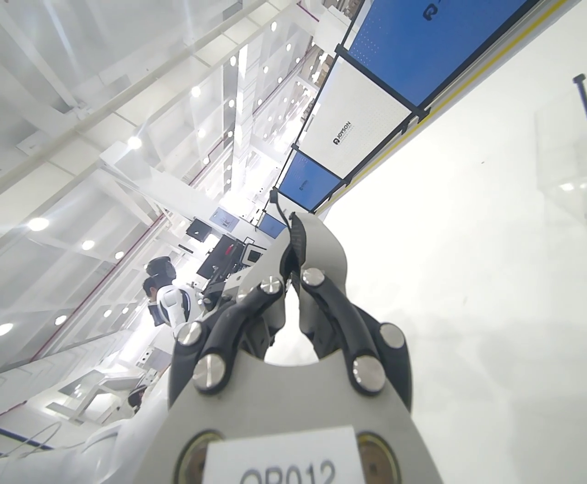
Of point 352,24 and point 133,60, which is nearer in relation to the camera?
point 352,24

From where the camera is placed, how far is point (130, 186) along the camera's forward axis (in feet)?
18.227

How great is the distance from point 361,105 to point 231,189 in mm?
6217

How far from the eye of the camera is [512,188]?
7.86 inches

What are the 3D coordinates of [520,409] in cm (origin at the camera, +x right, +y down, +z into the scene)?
(12.4, 10.0, 11.4)

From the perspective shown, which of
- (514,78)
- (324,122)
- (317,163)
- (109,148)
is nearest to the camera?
(514,78)

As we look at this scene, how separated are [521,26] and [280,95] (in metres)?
7.637

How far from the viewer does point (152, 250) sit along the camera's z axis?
751.1 centimetres

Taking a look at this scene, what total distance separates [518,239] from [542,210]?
29 mm

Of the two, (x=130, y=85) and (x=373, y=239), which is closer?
(x=373, y=239)

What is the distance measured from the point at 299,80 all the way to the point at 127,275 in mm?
9546

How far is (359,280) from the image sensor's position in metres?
0.346

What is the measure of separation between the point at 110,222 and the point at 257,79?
682.8 cm

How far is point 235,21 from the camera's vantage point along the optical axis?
6267 mm

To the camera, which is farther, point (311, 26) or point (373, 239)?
point (311, 26)

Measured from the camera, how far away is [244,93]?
23.123ft

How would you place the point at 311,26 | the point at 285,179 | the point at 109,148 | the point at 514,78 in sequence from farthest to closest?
the point at 311,26 > the point at 109,148 > the point at 285,179 > the point at 514,78

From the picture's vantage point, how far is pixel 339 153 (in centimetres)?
296.5

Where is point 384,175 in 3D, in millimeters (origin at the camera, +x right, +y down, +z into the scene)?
(216, -138, 511)

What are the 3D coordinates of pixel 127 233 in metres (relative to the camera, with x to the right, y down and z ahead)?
(-5.807, 0.063, 6.936)

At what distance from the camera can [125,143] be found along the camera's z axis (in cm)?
517.6

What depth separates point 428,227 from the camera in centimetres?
27.2

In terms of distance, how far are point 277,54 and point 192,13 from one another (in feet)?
9.492
